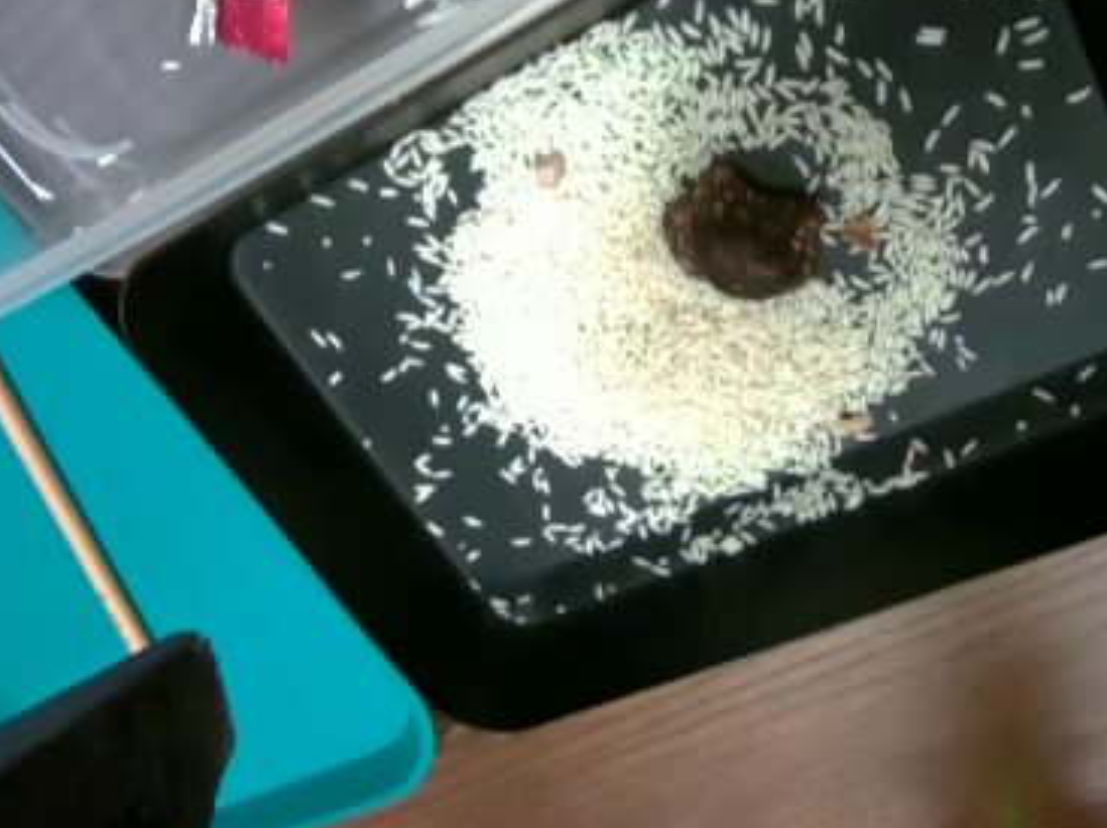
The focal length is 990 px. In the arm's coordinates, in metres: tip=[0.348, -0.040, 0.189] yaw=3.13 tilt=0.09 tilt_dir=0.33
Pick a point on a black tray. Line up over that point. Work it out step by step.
Black tray: pixel (1044, 491)
Where the gripper would land: (753, 148)
Offset right in the picture ≈ 0.089 m
Offset up in the picture ≈ -0.097 m
Picture right, in the arm's axes = (cos(yaw), sin(yaw)) = (cos(3.13), sin(3.13)) = (-1.000, 0.012)
Picture up, in the arm's axes = (-sin(yaw), cos(yaw)) = (-0.012, -1.000)
Move = offset right × picture right + offset up × picture up = 0.089 × (-1.000, 0.012) + (-0.097) × (-0.012, -1.000) = (-0.088, 0.098) m
Goal = tip + move = (0.348, -0.040) + (-0.088, 0.098) = (0.260, 0.058) m
Distance to move = √((-0.088)² + 0.098²) = 0.132 m
Lined up before the move (within 0.02 m)? 0.132 ≥ 0.02, so no
